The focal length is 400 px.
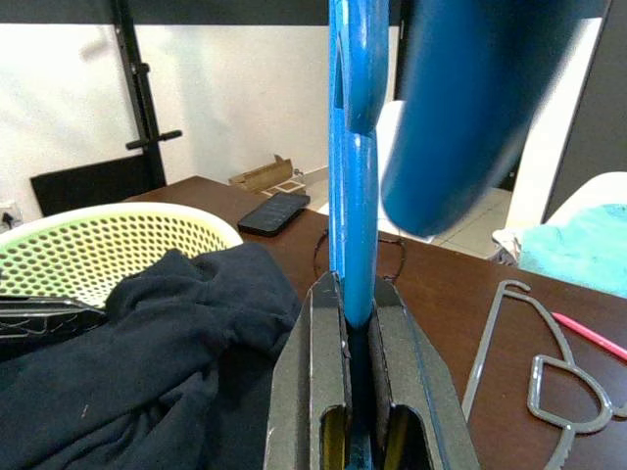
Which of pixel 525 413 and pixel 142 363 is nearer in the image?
pixel 142 363

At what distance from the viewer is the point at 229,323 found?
0.901ft

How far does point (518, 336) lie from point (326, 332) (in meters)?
0.412

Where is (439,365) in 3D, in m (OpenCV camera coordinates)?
(0.024, 0.025, 0.072)

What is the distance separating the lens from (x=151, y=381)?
22.5 centimetres

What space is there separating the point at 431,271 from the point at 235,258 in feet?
0.922

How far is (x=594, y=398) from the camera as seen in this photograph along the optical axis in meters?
0.341

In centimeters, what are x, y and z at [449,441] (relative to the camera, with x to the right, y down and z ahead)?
(2.1, 3.3, 6.0)

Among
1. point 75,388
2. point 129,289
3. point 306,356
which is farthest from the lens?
point 129,289

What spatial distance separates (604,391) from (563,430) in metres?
0.069

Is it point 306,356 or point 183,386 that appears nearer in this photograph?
point 306,356

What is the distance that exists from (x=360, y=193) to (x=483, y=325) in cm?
41.4

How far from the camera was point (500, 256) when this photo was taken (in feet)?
2.495

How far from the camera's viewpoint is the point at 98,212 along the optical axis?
0.520 meters

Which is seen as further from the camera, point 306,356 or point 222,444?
point 222,444

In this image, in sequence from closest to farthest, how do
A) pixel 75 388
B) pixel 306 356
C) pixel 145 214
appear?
pixel 306 356, pixel 75 388, pixel 145 214

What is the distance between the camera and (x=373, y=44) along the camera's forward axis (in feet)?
0.229

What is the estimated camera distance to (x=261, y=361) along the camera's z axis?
29.3 centimetres

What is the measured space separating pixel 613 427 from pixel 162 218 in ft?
1.751

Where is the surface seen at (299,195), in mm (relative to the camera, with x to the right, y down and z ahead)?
(-25, -69, 763)

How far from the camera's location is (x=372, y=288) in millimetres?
81

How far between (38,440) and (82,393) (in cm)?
2.7

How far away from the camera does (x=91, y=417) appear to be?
0.206 meters
